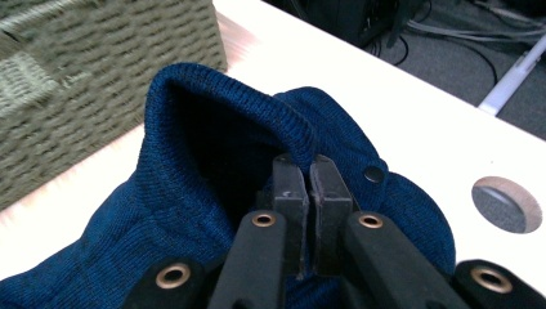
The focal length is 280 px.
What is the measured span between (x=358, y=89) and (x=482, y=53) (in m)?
1.580

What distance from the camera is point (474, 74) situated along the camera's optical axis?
136.4 centimetres

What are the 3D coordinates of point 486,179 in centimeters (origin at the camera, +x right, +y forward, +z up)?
(18.3, 23.8, -2.2)

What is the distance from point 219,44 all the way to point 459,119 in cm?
25.3

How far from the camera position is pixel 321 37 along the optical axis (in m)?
0.347

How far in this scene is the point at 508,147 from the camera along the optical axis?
24.9 centimetres

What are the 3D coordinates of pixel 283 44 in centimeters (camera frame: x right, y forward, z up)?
(1.4, 34.4, 13.5)

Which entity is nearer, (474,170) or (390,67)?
(474,170)

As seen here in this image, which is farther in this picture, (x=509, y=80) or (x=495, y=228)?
(x=509, y=80)

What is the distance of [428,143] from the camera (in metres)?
0.254

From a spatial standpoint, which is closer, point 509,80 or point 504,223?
point 504,223

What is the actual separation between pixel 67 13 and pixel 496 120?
0.372m

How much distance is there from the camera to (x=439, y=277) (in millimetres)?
52

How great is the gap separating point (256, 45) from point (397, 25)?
4.067 ft

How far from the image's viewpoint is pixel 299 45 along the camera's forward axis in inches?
13.43

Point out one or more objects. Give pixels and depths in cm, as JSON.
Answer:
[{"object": "wicker basket", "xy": [97, 83], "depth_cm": 23.5}]

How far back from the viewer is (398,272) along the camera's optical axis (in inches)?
2.09

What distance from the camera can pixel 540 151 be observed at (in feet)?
0.810
